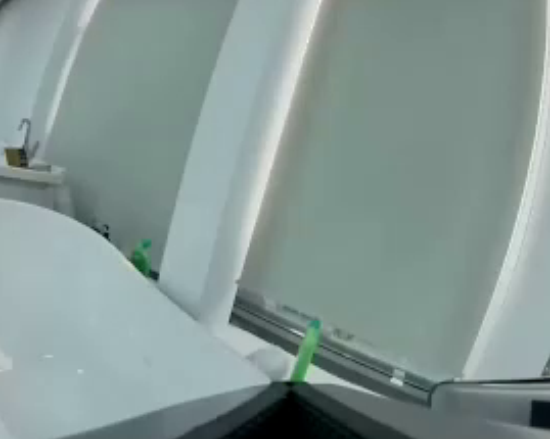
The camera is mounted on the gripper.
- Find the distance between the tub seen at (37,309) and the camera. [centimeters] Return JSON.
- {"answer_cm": 92.9}
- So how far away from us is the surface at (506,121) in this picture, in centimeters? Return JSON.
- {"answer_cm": 69.9}
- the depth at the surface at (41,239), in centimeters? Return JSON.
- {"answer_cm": 99.1}
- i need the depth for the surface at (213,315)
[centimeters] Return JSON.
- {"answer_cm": 97.2}
